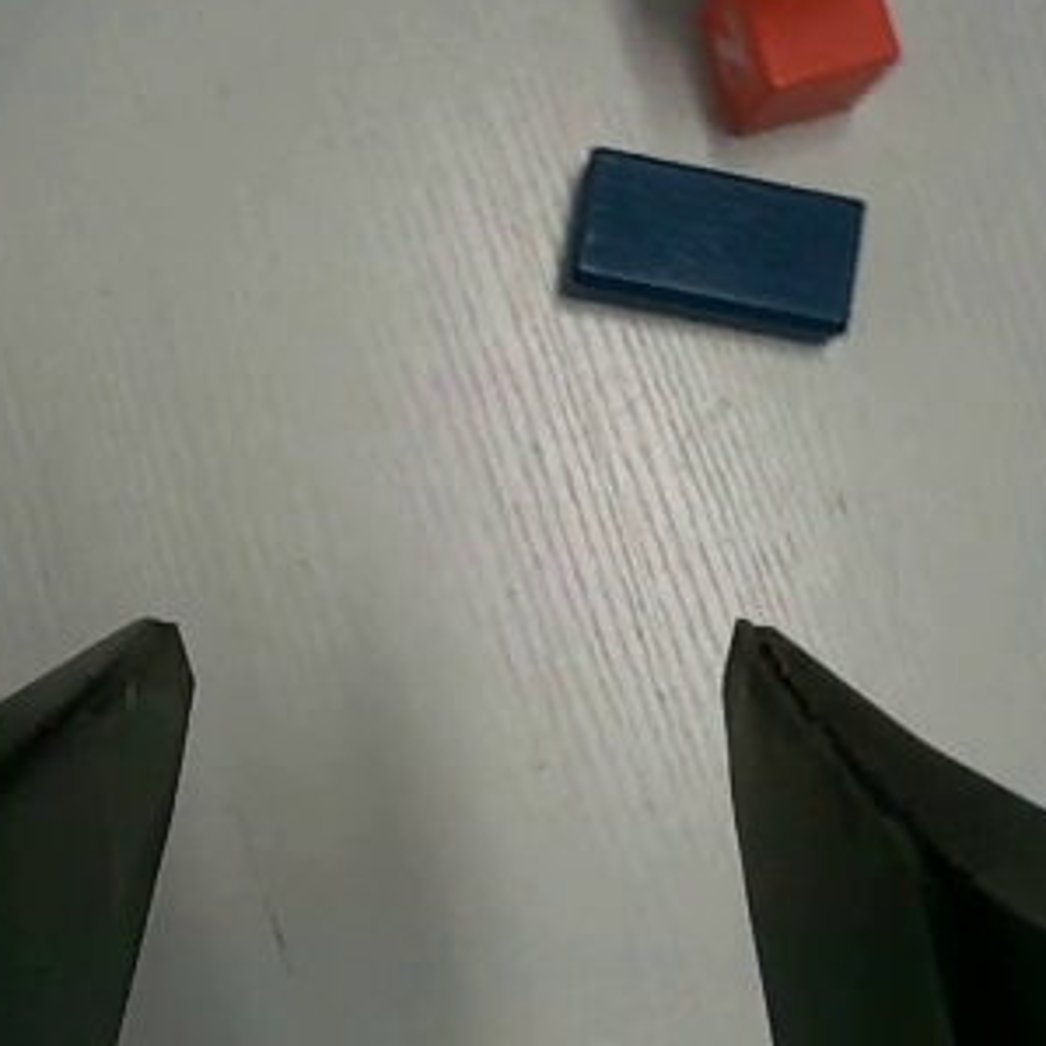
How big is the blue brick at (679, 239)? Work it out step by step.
Real span ~ 6.0 cm
Endpoints: (576, 219), (854, 274)
Span in the image = sqrt((854 - 576)**2 + (274 - 219)**2) = 283 px
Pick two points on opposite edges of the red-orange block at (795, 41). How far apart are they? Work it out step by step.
Real span ~ 3.9 cm
Endpoints: (708, 59), (889, 22)
Span in the image = sqrt((889 - 708)**2 + (59 - 22)**2) = 185 px
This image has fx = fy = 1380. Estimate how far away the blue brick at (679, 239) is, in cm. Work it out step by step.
Depth = focal length * real span / span in the image = 1380 * 6.0 / 283 = 29.3 cm
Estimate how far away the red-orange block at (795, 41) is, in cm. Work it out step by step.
Depth = focal length * real span / span in the image = 1380 * 3.9 / 185 = 29.1 cm
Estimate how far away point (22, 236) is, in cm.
28.6
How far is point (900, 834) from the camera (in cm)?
9.0
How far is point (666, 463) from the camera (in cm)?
29.5
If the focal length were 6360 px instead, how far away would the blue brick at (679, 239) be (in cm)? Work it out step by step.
Depth = focal length * real span / span in the image = 6360 * 6.0 / 283 = 134.8 cm
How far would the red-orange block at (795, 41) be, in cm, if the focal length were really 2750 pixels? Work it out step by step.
Depth = focal length * real span / span in the image = 2750 * 3.9 / 185 = 58.0 cm
